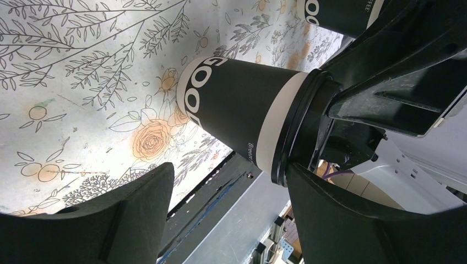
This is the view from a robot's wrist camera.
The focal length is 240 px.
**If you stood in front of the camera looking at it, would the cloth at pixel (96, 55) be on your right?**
yes

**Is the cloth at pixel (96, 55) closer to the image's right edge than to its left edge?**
no

